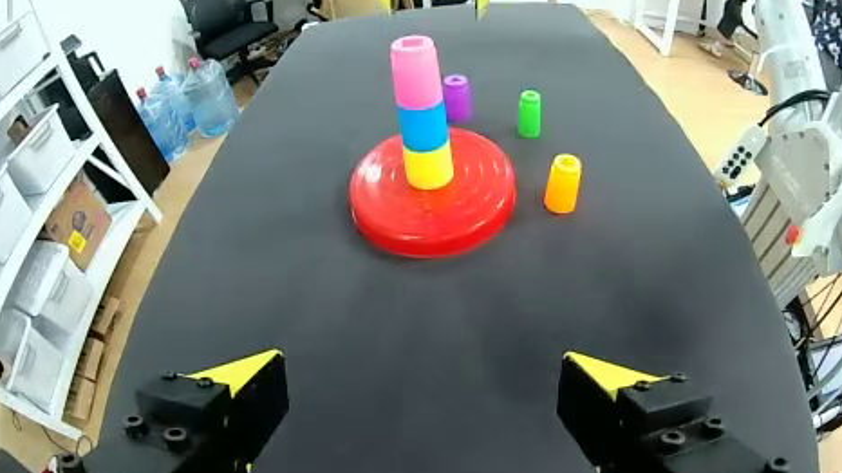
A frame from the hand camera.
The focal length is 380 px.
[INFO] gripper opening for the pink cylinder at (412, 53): 4 cm
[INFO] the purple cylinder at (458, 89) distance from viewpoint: 45 cm
